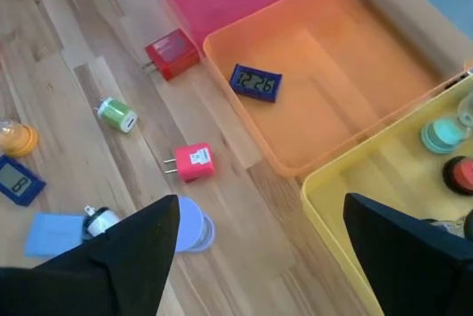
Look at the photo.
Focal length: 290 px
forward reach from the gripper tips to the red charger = 0.298 meters.
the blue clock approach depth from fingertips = 0.209 meters.
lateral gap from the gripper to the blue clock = 0.278 meters to the left.
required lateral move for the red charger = Left.
